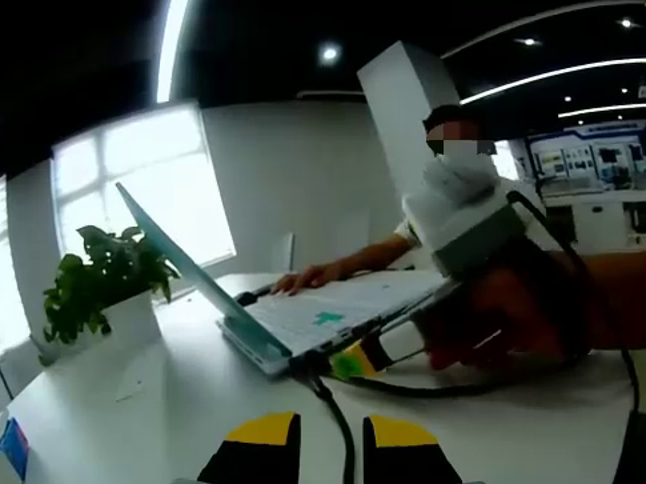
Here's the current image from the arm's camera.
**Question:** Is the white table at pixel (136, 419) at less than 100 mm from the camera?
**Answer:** no

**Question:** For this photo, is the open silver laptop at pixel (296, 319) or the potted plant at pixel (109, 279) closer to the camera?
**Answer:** the open silver laptop

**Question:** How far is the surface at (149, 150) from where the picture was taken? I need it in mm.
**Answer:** 2377 mm

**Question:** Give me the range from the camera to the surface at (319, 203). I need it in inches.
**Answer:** 124.3 in

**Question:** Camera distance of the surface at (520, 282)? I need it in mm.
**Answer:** 137 mm

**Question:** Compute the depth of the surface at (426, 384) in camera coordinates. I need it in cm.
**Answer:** 19.5 cm

